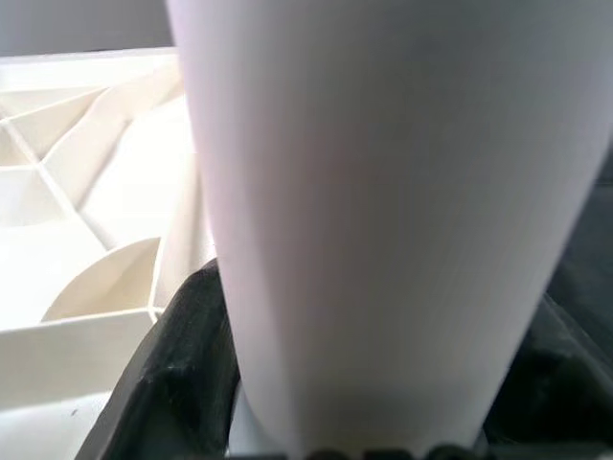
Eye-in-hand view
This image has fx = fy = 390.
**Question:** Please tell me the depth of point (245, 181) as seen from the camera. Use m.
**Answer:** Around 0.045 m

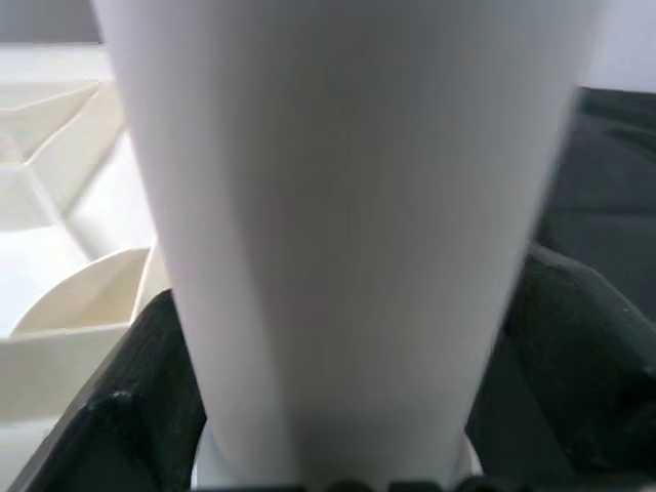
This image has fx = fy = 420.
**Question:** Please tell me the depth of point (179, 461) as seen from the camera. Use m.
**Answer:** Around 0.063 m

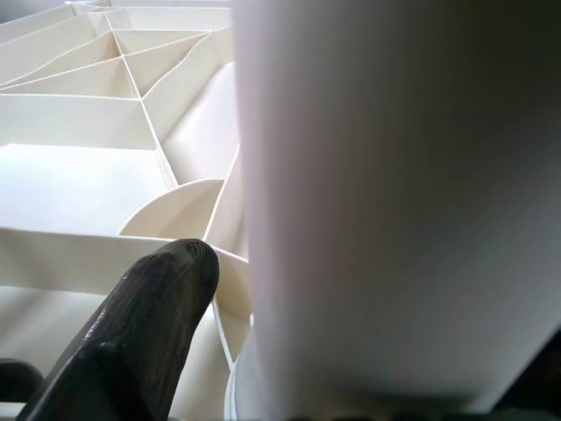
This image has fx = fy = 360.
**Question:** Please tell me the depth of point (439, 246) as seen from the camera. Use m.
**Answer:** Around 0.051 m

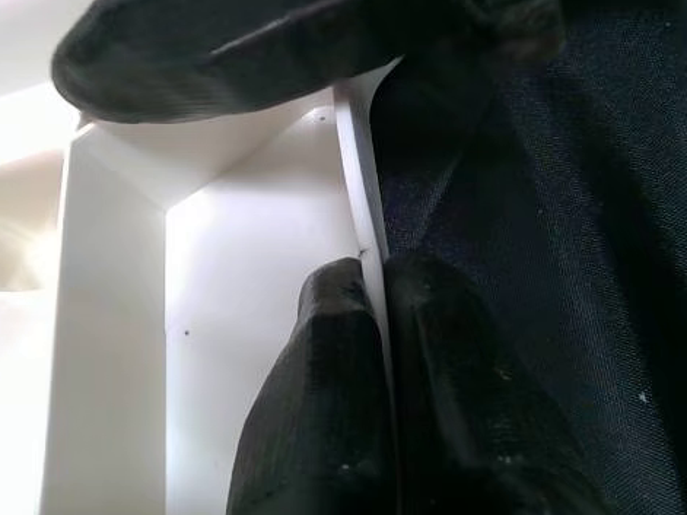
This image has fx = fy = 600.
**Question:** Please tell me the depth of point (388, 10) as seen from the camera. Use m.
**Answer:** Around 0.068 m

